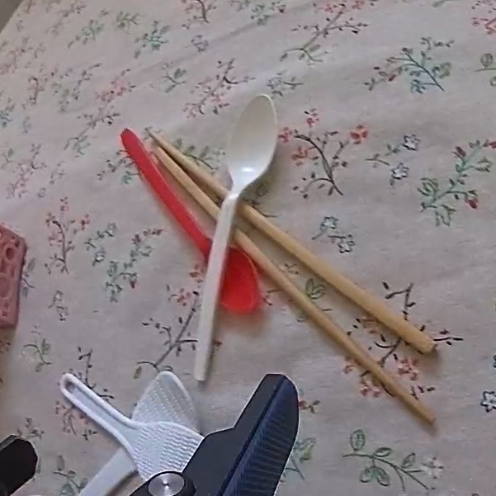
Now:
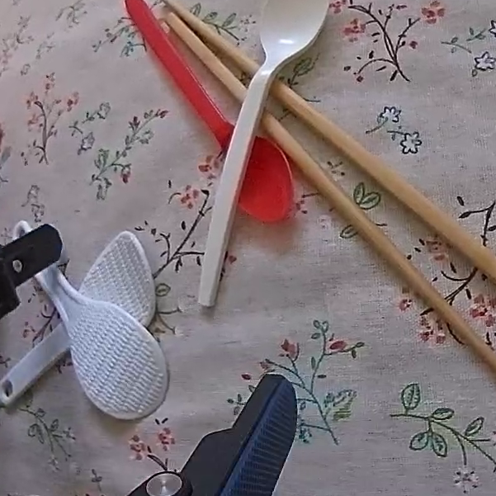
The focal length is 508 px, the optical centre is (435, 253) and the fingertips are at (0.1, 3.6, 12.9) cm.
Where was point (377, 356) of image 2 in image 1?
[330, 410]
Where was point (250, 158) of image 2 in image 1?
[226, 265]
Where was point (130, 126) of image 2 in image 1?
[133, 242]
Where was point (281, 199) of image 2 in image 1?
[250, 295]
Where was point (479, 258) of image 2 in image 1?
[401, 329]
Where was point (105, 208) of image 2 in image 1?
[118, 308]
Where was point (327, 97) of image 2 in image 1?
[281, 213]
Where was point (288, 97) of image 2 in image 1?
[251, 215]
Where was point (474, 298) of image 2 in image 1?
[401, 360]
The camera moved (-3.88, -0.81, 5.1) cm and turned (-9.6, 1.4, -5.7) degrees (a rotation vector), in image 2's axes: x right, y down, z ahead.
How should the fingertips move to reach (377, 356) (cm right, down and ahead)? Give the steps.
In image 1: (330, 410)
Lens distortion: too large to triangulate
Depth by eye ≈ 18.1 cm
Right of the camera = (x - centre x) * depth / focal length = (377 - 435) * 18.1 / 508 = -2.1 cm
Down from the camera = (y - centre y) * depth / focal length = (356 - 253) * 18.1 / 508 = 3.7 cm
From the fingertips = (right, down, depth) - fingertips = (-2.1, 3.7, 18.1) - (0.1, 3.6, 12.9) = (-2.2, 0.1, 5.2) cm
Would closing now pinch that exact spot? no
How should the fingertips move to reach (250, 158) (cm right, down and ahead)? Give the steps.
In image 1: (226, 265)
Lens distortion: too large to triangulate
Depth by eye ≈ 19.4 cm
Right of the camera ≈ -7.5 cm
Down from the camera ≈ -3.9 cm
From the fingertips = (right, down, depth) - fingertips = (-7.5, -3.9, 19.4) - (0.1, 3.6, 12.9) = (-7.6, -7.5, 6.5) cm
Would closing now pinch that exact spot? no
